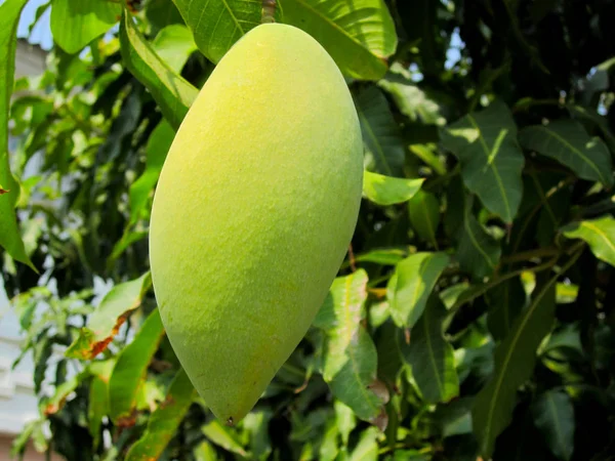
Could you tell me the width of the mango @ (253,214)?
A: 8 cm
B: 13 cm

A

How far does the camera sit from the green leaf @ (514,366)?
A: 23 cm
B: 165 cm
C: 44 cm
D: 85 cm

D

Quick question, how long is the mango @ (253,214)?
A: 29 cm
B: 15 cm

B

